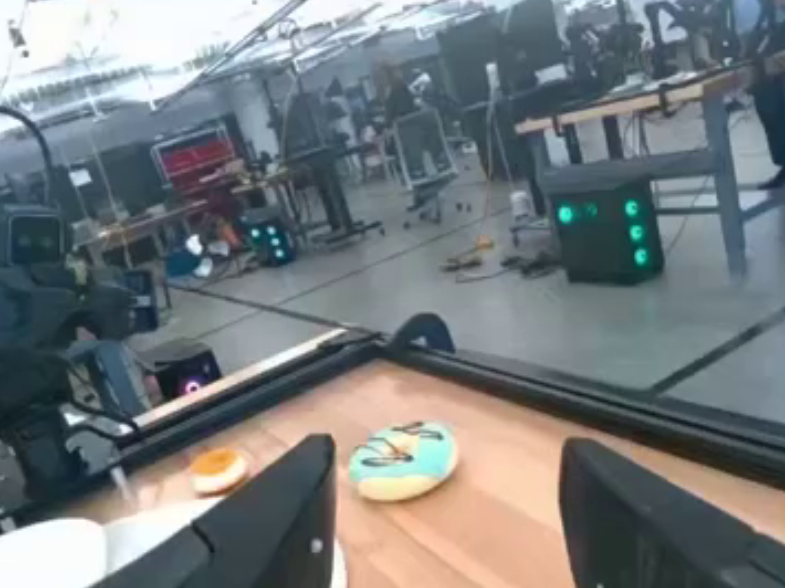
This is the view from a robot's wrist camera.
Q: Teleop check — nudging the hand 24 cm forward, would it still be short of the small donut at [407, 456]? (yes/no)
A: yes
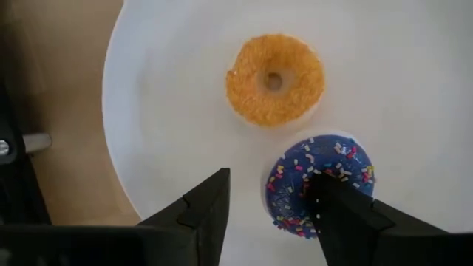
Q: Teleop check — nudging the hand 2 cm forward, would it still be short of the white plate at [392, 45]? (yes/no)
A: yes
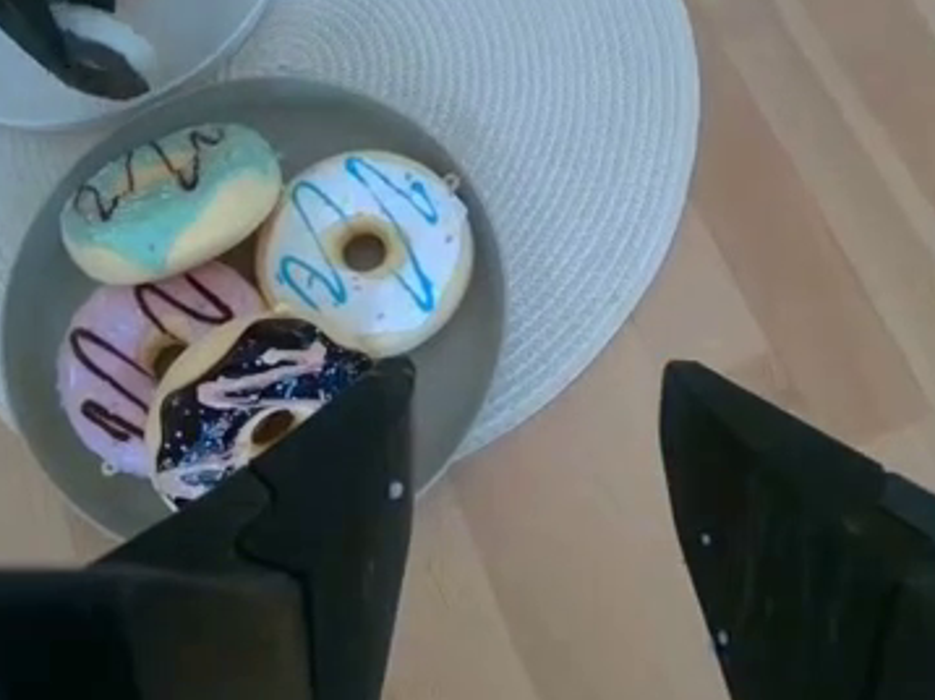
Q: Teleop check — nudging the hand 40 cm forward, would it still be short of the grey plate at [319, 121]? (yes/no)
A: no
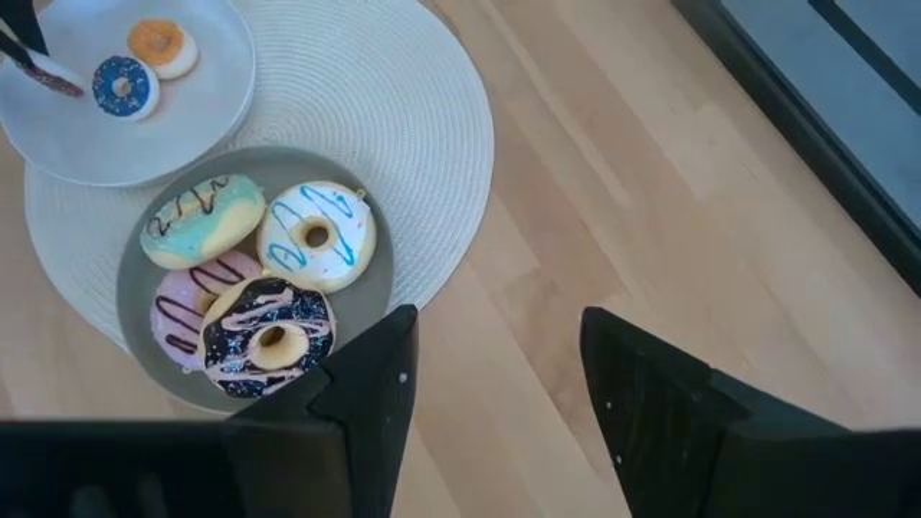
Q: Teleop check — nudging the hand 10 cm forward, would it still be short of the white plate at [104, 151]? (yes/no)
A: yes
